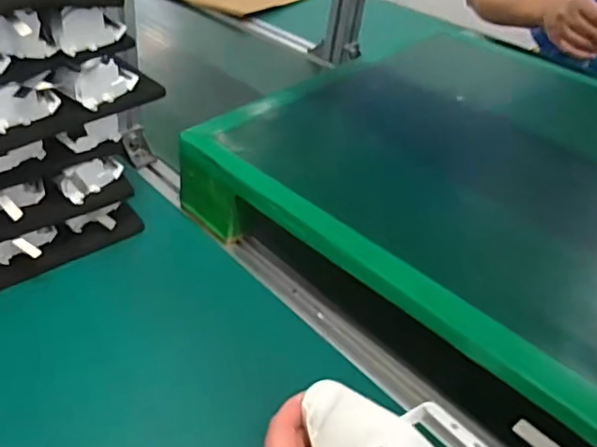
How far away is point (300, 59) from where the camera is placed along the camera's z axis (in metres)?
1.049

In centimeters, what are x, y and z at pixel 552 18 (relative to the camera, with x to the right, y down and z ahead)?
(37.4, -31.7, 93.4)

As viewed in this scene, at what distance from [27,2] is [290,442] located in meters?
0.414

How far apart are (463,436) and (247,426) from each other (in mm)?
179

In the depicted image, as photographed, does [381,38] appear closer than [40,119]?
No

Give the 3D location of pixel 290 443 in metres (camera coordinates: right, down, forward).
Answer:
(-0.009, 0.153, 0.415)

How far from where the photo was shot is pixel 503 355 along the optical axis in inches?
18.36

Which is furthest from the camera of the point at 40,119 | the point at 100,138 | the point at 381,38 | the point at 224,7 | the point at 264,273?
the point at 224,7

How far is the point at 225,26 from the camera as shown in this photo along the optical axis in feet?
3.756

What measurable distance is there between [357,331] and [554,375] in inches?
7.26

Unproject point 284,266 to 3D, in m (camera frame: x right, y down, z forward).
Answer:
(-0.020, 0.046, 0.637)

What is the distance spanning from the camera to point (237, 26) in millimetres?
1141

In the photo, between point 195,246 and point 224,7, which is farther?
point 224,7

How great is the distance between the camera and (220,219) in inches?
24.56

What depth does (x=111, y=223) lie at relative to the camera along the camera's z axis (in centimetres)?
60.5

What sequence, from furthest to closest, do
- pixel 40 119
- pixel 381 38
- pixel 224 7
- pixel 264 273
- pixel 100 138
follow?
pixel 224 7
pixel 381 38
pixel 264 273
pixel 100 138
pixel 40 119

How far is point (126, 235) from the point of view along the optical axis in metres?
0.630

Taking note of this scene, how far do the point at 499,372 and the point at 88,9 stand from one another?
0.454 metres

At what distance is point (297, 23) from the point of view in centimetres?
110.3

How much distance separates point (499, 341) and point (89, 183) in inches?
16.09

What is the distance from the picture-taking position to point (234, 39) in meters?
1.121

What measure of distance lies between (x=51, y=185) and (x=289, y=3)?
0.758 m

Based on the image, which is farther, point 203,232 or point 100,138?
point 203,232
